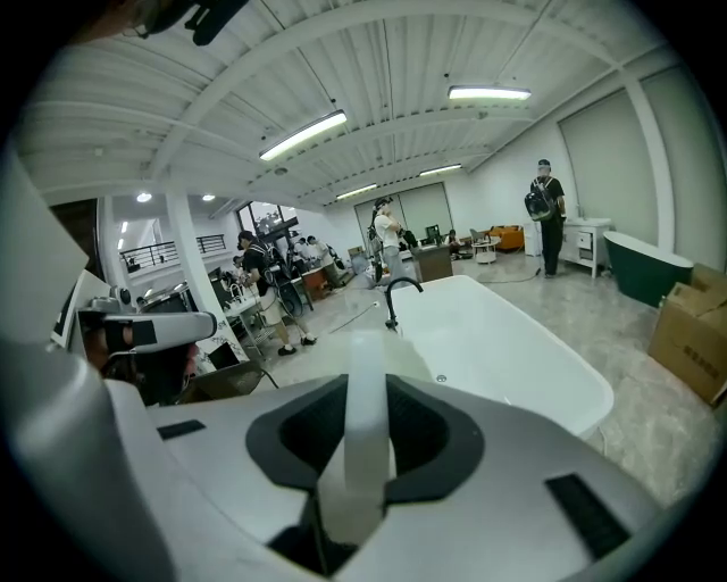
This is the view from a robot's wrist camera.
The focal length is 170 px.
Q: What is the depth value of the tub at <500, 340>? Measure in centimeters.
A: 85.8 cm or so.
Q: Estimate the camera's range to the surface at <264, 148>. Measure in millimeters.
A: Estimated at 1818 mm.
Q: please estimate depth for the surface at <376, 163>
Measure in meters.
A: Approximately 3.614 m.
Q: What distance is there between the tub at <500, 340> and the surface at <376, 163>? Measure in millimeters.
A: Roughly 4440 mm in a straight line.
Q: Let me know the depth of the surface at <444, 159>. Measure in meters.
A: 3.632 m, roughly.
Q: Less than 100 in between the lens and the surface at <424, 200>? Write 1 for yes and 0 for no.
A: 0
